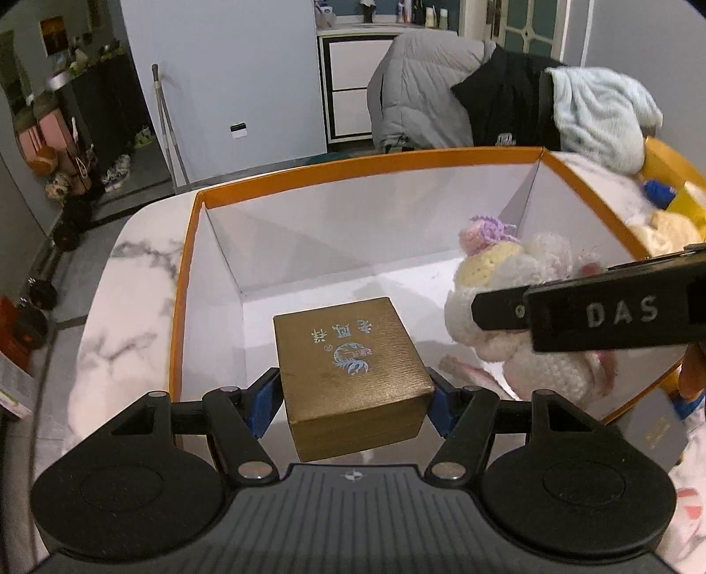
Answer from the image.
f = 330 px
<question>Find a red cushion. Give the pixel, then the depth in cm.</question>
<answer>no red cushion in this image</answer>
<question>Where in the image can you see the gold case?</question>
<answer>(x=353, y=367)</answer>
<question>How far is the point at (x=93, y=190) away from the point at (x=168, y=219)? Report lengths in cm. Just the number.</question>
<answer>244.1</answer>
